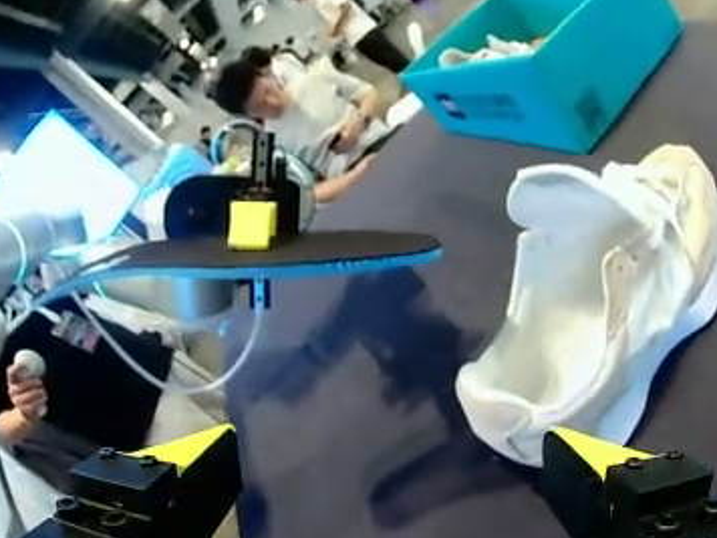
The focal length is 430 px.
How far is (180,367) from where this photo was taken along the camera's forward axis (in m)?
1.125

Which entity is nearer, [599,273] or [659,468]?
[659,468]

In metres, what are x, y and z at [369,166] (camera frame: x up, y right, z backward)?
(0.234, 0.023, -0.946)

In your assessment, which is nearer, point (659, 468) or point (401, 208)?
point (659, 468)

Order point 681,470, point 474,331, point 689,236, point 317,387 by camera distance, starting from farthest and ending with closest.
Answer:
point 317,387 → point 474,331 → point 689,236 → point 681,470

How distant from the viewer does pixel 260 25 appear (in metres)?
6.544

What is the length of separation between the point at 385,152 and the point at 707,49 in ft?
2.267

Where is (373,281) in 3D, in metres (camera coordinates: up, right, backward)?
(-0.017, 0.022, -0.612)

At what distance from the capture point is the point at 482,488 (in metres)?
0.289

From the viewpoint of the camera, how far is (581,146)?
0.426 m

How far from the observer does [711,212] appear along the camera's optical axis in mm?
226

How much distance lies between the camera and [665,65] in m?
0.402

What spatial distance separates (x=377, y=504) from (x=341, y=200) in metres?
0.689

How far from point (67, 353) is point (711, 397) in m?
1.184

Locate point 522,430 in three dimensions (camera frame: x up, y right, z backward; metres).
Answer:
(-0.087, 0.087, -0.204)

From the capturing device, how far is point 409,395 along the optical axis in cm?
41.6

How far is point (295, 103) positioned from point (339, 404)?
138.3 centimetres

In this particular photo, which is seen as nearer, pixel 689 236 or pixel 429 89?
pixel 689 236

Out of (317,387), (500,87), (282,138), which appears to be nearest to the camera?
(500,87)

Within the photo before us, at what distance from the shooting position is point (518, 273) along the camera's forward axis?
0.263 m

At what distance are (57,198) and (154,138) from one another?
514.3cm

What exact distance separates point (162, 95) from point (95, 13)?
6.745 feet

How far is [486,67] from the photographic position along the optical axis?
44.6 centimetres
